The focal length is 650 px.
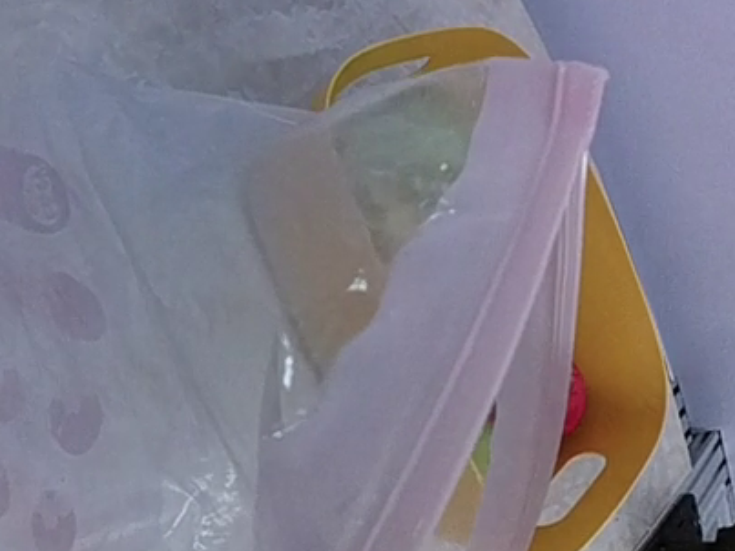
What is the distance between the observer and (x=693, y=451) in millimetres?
704

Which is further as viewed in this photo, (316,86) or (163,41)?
(316,86)

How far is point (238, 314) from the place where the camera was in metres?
0.377

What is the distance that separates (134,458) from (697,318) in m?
0.645

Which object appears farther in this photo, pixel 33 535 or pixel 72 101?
pixel 72 101

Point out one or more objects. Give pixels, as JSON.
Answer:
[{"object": "pinkish zipper", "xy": [487, 356]}]

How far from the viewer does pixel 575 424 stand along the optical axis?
0.450 meters

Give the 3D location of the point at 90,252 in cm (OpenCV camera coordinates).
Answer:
(-15.2, -1.2, 33.1)

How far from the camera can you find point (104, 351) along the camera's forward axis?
1.067 feet

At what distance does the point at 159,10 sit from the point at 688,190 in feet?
1.891

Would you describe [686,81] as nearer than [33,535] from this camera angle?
No

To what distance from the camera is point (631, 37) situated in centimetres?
64.8

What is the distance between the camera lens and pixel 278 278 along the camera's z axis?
0.394 meters

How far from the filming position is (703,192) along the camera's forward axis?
652 mm

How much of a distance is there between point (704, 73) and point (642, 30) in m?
0.085

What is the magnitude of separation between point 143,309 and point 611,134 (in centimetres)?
58.1

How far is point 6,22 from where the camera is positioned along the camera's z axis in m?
0.322

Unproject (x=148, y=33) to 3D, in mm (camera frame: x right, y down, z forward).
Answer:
(-139, -156, 379)
